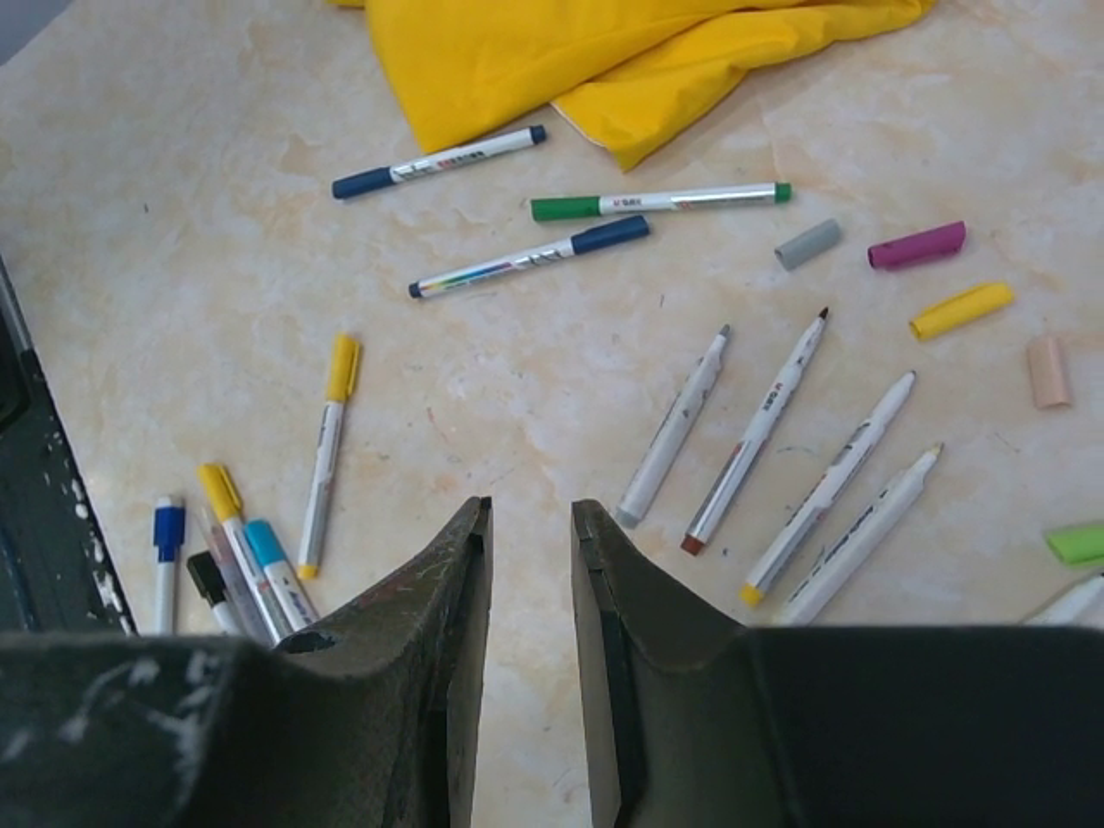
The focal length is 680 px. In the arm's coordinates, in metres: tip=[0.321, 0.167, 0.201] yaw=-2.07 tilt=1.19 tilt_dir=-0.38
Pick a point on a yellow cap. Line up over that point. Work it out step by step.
Yellow cap: at (991, 297)
Where the gripper would land: (646, 573)
Offset right in the picture: about 0.161 m
Offset up in the picture: about 0.116 m
Picture right, in the arm's axes = (cos(yaw), sin(yaw)) = (cos(-2.07), sin(-2.07)) = (-0.479, -0.878)
Picture up, in the arm's axes = (-sin(yaw), cos(yaw)) = (0.878, -0.479)
Move = offset right * picture right + offset up * picture up = 0.161 * (-0.479, -0.878) + 0.116 * (0.878, -0.479) = (0.025, -0.197) m
New position = tip + move = (0.321, 0.167) + (0.025, -0.197) = (0.346, -0.030) m
Distance to move = sqrt(0.025^2 + (-0.197)^2) = 0.199 m
Lined up before moving (within 0.02 m)? 0.199 >= 0.02, so no
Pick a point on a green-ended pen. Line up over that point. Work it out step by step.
Green-ended pen: at (742, 194)
Where the gripper would land: (646, 573)
Offset right in the picture: about 0.059 m
Offset up in the picture: about 0.190 m
Picture right, in the arm's axes = (cos(yaw), sin(yaw)) = (cos(-2.07), sin(-2.07)) = (-0.479, -0.878)
Picture up, in the arm's axes = (-sin(yaw), cos(yaw)) = (0.878, -0.479)
Move = offset right * picture right + offset up * picture up = 0.059 * (-0.479, -0.878) + 0.190 * (0.878, -0.479) = (0.139, -0.143) m
New position = tip + move = (0.321, 0.167) + (0.139, -0.143) = (0.460, 0.024) m
Distance to move = sqrt(0.139^2 + (-0.143)^2) = 0.199 m
Lined up before moving (within 0.02 m)? 0.199 >= 0.02, so no
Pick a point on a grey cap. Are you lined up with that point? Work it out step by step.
Grey cap: at (821, 237)
Where the gripper would land: (646, 573)
Offset right in the picture: about 0.095 m
Offset up in the picture: about 0.159 m
Picture right, in the arm's axes = (cos(yaw), sin(yaw)) = (cos(-2.07), sin(-2.07)) = (-0.479, -0.878)
Picture up, in the arm's axes = (-sin(yaw), cos(yaw)) = (0.878, -0.479)
Move = offset right * picture right + offset up * picture up = 0.095 * (-0.479, -0.878) + 0.159 * (0.878, -0.479) = (0.094, -0.160) m
New position = tip + move = (0.321, 0.167) + (0.094, -0.160) = (0.415, 0.007) m
Distance to move = sqrt(0.094^2 + (-0.160)^2) = 0.186 m
Lined up (within 0.02 m)? 0.186 >= 0.02, so no
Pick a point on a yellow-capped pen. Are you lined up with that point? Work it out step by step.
Yellow-capped pen: at (347, 349)
Where the gripper would land: (646, 573)
Offset right in the picture: about -0.170 m
Offset up in the picture: about 0.130 m
Picture right, in the arm's axes = (cos(yaw), sin(yaw)) = (cos(-2.07), sin(-2.07)) = (-0.479, -0.878)
Picture up, in the arm's axes = (-sin(yaw), cos(yaw)) = (0.878, -0.479)
Move = offset right * picture right + offset up * picture up = -0.170 * (-0.479, -0.878) + 0.130 * (0.878, -0.479) = (0.196, 0.087) m
New position = tip + move = (0.321, 0.167) + (0.196, 0.087) = (0.517, 0.254) m
Distance to move = sqrt(0.196^2 + 0.087^2) = 0.214 m
Lined up (within 0.02 m)? 0.214 >= 0.02, so no
